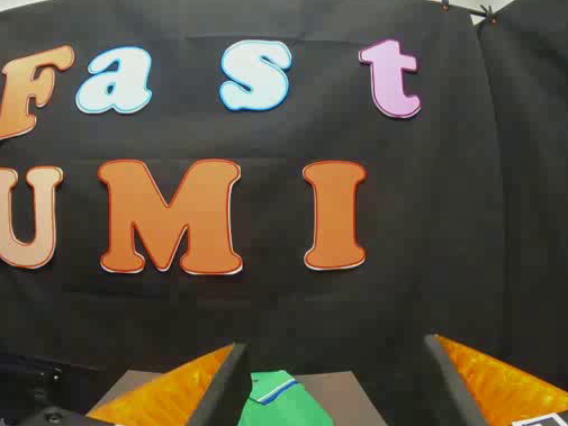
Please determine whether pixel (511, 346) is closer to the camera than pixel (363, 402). no
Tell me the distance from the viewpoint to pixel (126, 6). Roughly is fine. about 1.00 m
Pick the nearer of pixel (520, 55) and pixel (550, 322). pixel (550, 322)
